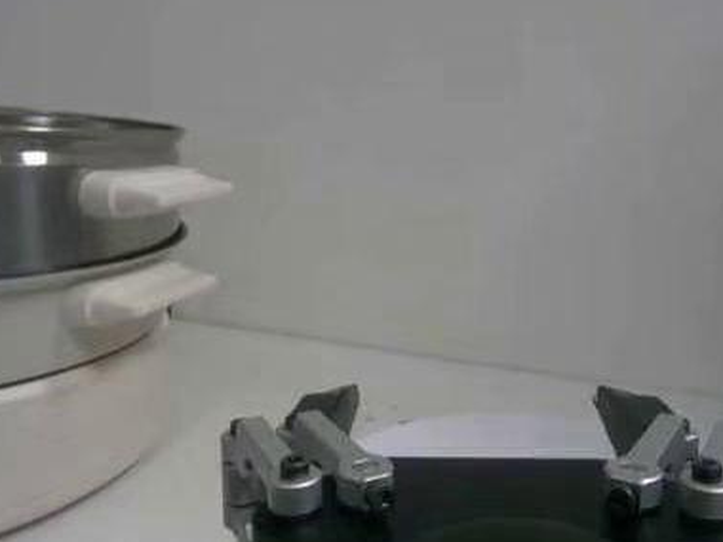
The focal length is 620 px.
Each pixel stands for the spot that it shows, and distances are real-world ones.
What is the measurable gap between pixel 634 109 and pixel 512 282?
20.2 centimetres

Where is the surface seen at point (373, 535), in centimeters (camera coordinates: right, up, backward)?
(0.3, -5.9, -14.1)

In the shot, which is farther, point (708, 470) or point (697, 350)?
point (697, 350)

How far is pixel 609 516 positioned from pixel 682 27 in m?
0.519

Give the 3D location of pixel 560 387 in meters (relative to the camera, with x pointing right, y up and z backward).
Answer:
(0.194, -0.113, -0.589)

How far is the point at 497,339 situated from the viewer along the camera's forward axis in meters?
0.628

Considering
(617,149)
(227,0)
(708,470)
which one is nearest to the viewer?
(708,470)

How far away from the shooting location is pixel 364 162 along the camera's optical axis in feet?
2.098

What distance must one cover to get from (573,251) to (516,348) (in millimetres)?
116

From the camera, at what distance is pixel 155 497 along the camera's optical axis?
0.412 m

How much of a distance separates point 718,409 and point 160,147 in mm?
528

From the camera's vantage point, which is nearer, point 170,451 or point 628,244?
point 170,451

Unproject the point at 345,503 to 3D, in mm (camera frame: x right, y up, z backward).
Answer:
(-3, -56, -154)

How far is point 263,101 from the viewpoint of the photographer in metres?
0.662

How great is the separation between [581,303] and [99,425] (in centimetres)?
42.6

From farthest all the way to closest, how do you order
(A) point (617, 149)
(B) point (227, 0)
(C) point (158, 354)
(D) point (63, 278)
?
(B) point (227, 0) > (A) point (617, 149) > (C) point (158, 354) > (D) point (63, 278)

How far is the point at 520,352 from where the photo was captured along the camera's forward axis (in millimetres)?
624

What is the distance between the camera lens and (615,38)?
53.6cm

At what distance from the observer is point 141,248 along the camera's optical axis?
1.308 feet

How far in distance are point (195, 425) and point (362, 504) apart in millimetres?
377

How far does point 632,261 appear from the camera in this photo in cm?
57.3

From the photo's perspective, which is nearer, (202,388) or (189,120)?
(202,388)

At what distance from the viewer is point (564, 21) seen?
1.796 feet
